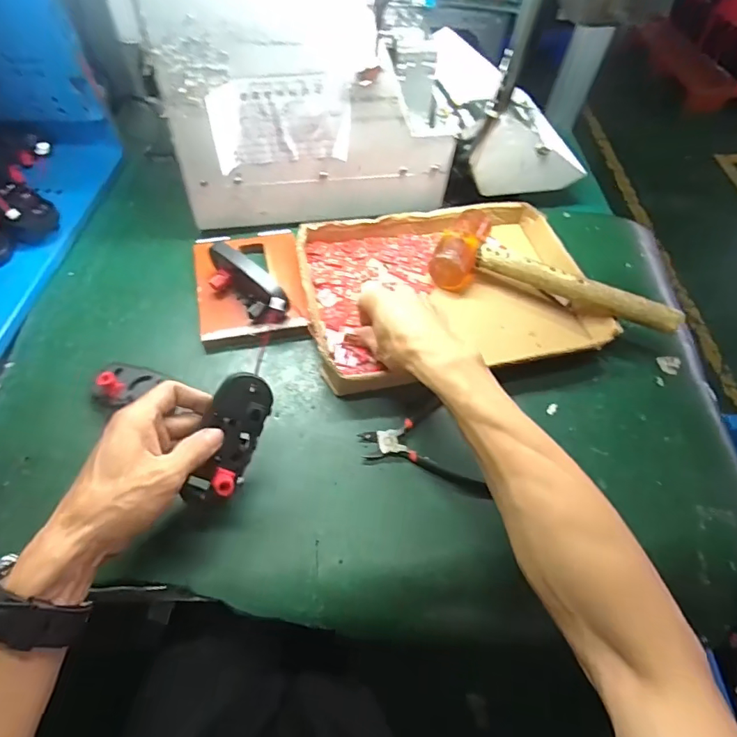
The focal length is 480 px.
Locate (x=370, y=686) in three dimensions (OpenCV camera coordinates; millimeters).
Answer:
(2, 331, 504)

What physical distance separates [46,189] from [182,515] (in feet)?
1.58

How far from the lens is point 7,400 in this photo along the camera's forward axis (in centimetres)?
48.7

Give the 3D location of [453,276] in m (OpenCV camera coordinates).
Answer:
(0.099, -0.108, 0.564)

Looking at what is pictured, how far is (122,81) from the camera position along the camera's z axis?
699mm

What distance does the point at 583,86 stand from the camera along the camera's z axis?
75.7 cm

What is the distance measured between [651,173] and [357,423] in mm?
2006

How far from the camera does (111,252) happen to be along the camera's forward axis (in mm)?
592

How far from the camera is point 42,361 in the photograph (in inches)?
20.28

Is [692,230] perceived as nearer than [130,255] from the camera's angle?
No

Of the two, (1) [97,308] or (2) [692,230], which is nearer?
(1) [97,308]

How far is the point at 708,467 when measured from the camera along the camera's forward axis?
485 millimetres

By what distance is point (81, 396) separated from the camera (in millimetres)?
500

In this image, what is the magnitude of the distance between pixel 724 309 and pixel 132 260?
6.707 ft

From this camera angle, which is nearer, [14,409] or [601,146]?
[14,409]

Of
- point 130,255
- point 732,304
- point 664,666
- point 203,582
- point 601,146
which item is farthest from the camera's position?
point 601,146

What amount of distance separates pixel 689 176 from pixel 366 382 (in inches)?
76.06

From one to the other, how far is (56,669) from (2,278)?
0.43m

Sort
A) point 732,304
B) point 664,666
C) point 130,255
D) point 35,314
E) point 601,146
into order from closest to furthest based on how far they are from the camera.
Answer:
point 664,666 < point 35,314 < point 130,255 < point 732,304 < point 601,146

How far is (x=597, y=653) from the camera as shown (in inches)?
12.09

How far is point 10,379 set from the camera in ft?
1.63

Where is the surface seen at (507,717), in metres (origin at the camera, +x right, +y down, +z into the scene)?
(0.156, 0.392, 0.545)

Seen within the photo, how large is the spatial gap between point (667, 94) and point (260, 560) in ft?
9.03
